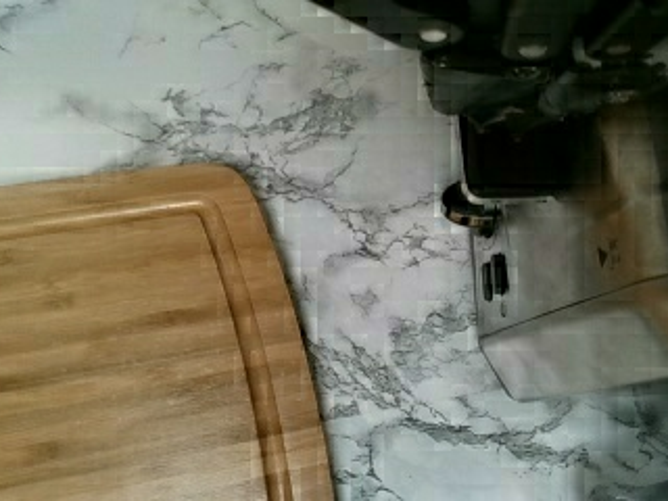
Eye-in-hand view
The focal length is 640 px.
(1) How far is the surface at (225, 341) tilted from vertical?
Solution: 87°
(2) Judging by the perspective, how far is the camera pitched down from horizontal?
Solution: 76°
